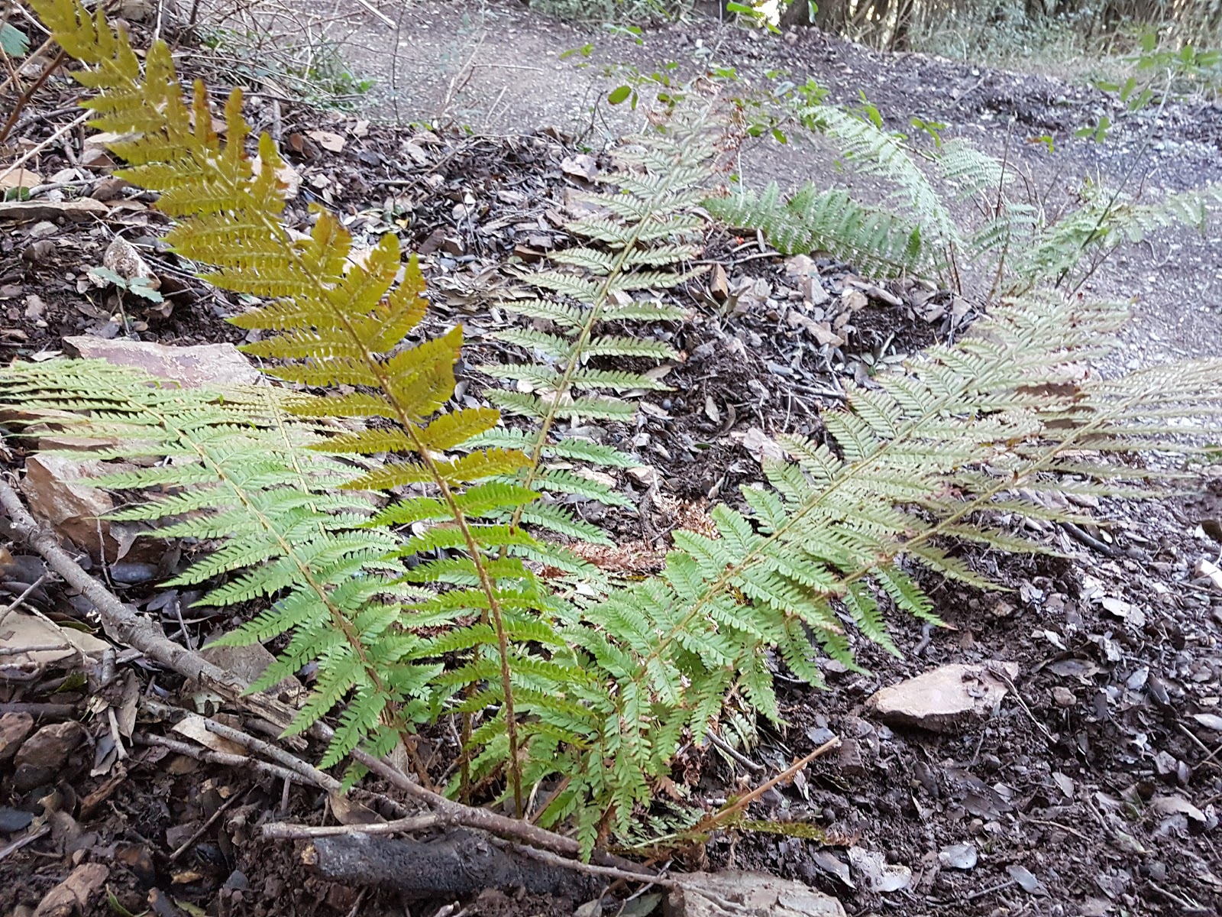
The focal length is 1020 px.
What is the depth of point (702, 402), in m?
1.140
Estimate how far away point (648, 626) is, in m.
0.659
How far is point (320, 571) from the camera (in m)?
0.660
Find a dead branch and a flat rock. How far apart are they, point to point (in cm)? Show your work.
Dead branch: at (443, 866), depth: about 60.9 cm
Flat rock: at (174, 360), depth: about 88.3 cm
Difference across the image: about 43.0 cm
Depth difference = 88.3 - 60.9 = 27.4 cm
Distance = sqrt(difference across the image^2 + depth difference^2) = sqrt(43.0^2 + 27.4^2) = 51.0 cm
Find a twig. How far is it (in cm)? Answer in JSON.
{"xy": [218, 757], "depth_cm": 64.5}
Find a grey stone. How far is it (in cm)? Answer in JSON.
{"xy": [944, 696], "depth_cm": 81.7}
